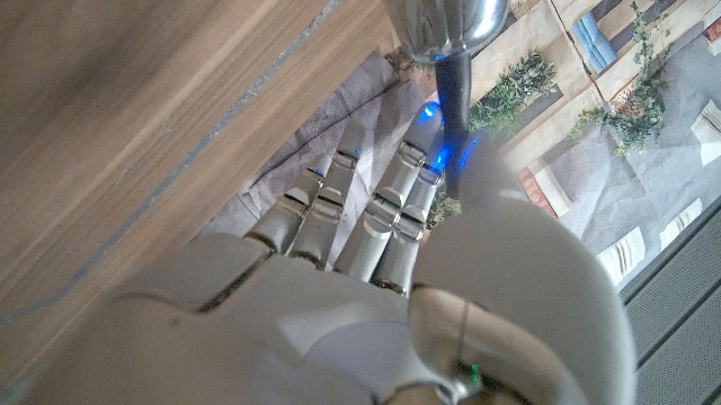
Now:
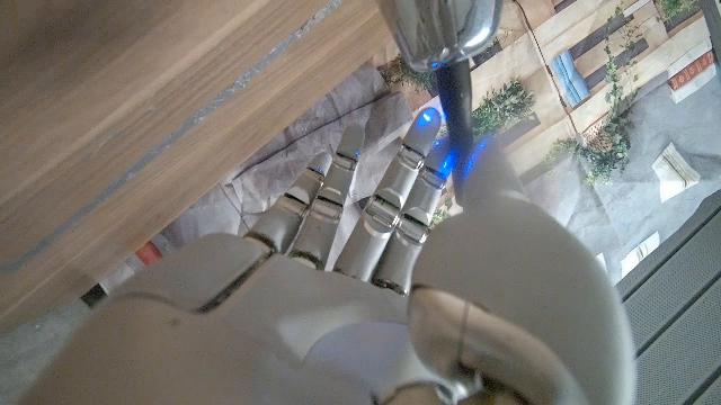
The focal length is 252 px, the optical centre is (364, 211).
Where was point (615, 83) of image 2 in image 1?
[645, 42]
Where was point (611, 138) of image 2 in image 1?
[642, 103]
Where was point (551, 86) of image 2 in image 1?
[573, 53]
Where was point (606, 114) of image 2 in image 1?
[636, 76]
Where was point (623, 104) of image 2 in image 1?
[654, 63]
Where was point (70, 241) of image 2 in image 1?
[103, 268]
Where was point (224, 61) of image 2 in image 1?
[235, 72]
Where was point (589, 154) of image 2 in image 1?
[619, 123]
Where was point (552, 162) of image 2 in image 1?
[579, 136]
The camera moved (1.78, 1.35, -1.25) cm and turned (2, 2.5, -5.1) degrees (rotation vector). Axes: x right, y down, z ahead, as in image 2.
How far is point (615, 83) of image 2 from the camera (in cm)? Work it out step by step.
Match in image 1: (645, 42)
Lens distortion: small, but non-square pixels can throw off triangulation
Depth by eye ≈ 62.6 cm
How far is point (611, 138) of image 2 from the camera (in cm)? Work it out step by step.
Match in image 1: (642, 103)
Lens distortion: small, but non-square pixels can throw off triangulation
Depth by eye ≈ 62.8 cm
